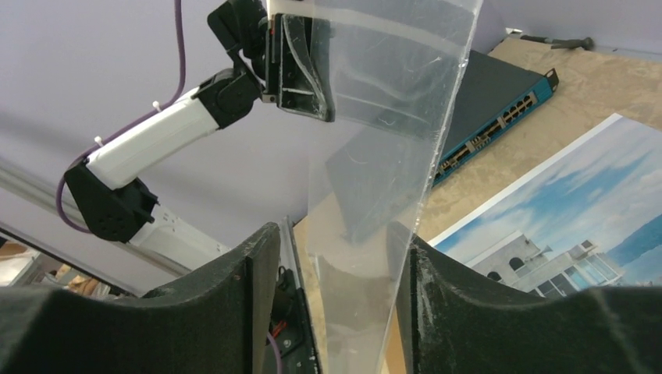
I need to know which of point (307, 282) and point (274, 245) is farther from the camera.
point (307, 282)
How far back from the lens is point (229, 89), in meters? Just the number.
0.432
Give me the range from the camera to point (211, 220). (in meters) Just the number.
0.912
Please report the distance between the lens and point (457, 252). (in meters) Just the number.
0.521
